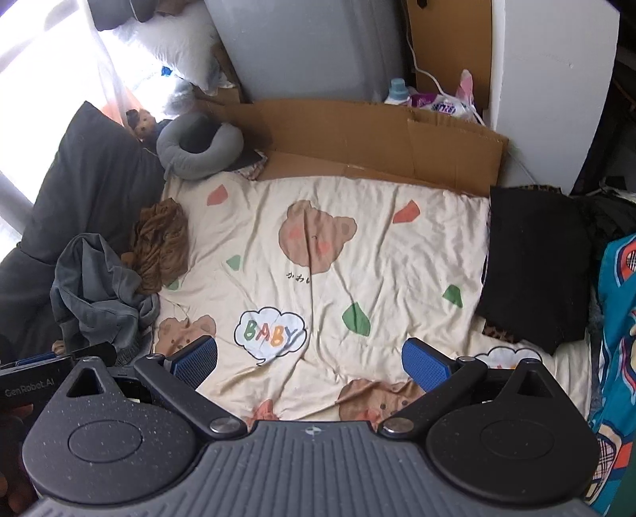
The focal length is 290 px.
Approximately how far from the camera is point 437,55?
66.0 centimetres

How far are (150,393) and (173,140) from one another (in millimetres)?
982

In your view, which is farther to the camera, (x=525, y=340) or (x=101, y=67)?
(x=101, y=67)

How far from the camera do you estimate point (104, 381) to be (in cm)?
6.4

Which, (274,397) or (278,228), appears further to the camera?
(278,228)

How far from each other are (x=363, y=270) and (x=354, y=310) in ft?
0.31

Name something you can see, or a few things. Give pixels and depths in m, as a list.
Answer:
- flat black garment [532,262]: 0.463 m

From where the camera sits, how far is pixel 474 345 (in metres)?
0.51

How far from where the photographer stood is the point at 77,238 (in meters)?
0.67

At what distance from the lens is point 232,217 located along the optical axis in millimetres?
837

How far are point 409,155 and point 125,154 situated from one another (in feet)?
2.83

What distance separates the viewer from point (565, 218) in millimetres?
473

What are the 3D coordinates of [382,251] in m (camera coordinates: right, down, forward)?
(0.156, -0.041, 0.671)

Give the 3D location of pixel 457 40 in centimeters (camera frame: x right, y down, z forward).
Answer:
(40.8, -65.4, 58.2)

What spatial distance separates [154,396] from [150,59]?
105.2cm

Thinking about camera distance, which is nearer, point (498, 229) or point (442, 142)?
point (498, 229)

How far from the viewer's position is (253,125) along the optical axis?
0.92 metres

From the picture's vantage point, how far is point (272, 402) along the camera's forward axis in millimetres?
566
